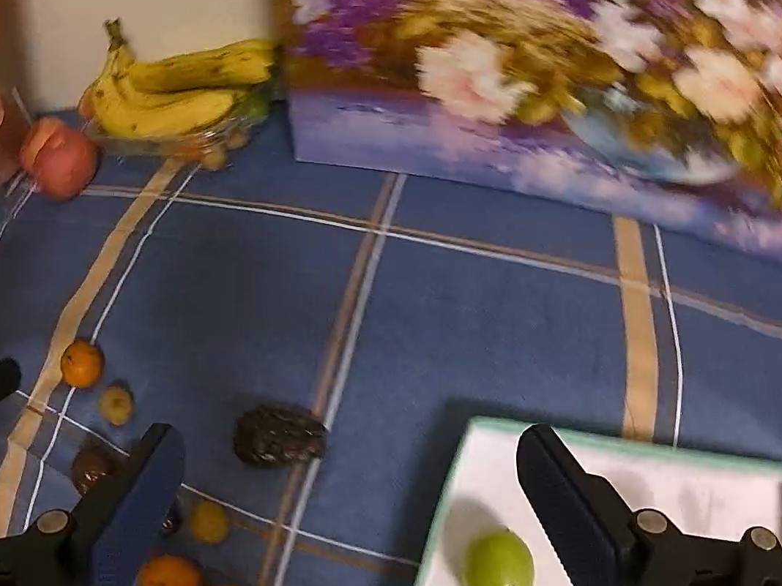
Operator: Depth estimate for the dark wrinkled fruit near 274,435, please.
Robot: roughly 25.3 cm
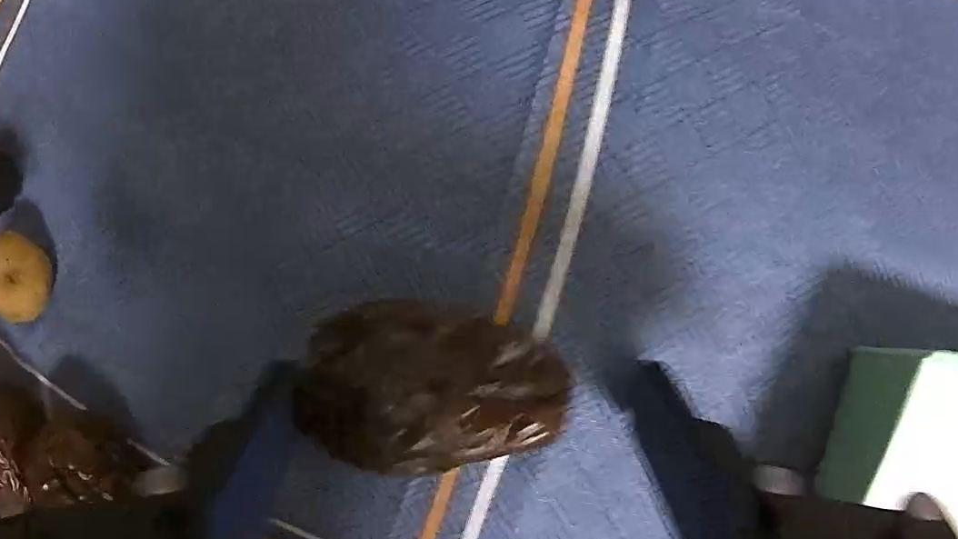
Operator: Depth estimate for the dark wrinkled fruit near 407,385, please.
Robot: roughly 10.4 cm
